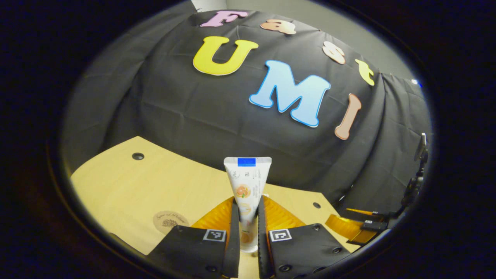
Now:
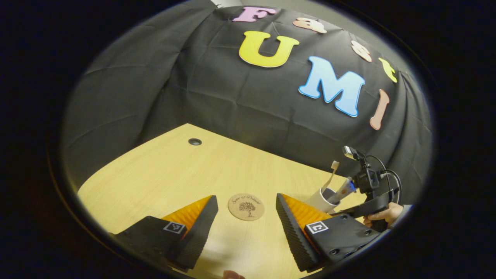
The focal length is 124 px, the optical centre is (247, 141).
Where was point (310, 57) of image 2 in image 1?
[268, 61]
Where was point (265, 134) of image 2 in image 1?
[211, 148]
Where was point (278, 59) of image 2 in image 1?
[231, 66]
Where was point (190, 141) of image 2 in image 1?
[133, 155]
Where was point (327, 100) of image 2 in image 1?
[281, 109]
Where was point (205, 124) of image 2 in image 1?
[154, 138]
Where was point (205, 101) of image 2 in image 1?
[157, 113]
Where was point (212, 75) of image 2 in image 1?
[165, 85]
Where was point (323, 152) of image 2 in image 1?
[275, 168]
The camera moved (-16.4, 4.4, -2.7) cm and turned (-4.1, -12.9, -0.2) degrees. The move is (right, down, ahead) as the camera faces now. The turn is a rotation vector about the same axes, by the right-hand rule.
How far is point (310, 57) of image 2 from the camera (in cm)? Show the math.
Same point in image 1: (268, 61)
Lens distortion: too large to triangulate
Depth by eye: about 55.7 cm
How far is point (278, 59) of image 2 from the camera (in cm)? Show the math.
Same point in image 1: (231, 66)
Lens distortion: too large to triangulate
Depth by eye: about 62.3 cm
